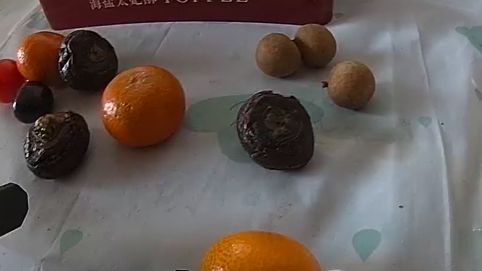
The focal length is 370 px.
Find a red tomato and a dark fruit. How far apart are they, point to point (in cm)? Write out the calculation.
Red tomato: pixel (3, 80), depth: about 19.0 cm
Dark fruit: pixel (274, 126), depth: about 15.1 cm
Gap in the image plane: about 17.9 cm
Depth gap = 19.0 - 15.1 = 3.9 cm
Straight-line distance = sqrt(gap in the image plane^2 + depth gap^2) = sqrt(17.9^2 + 3.9^2) = 18.3 cm
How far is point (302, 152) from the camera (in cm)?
15.4
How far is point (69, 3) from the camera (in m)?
0.228
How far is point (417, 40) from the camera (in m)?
0.211
